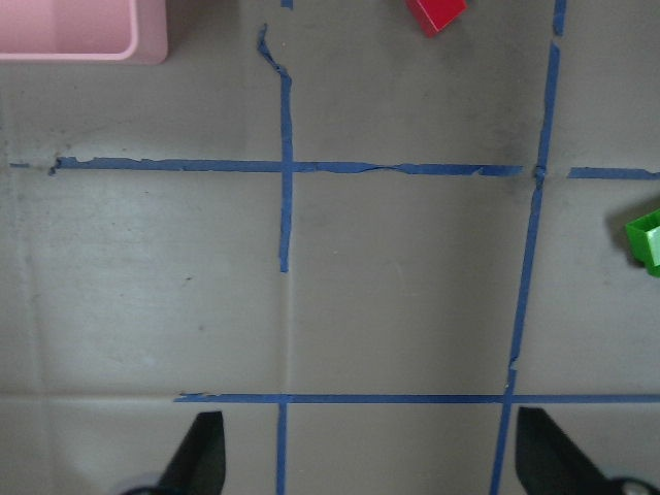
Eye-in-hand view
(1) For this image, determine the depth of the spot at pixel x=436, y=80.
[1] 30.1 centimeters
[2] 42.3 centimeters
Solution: 2
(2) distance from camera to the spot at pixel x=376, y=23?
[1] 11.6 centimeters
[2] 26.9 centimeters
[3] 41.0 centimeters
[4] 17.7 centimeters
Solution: 3
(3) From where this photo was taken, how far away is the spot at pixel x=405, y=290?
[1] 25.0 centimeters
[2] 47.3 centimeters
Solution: 2
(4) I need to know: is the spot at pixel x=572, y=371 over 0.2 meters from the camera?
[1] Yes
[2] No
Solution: 1
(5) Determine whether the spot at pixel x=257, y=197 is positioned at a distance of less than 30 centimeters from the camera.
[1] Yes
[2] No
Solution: 2
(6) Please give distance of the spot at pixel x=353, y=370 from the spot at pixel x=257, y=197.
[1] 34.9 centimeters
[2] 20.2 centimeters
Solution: 2
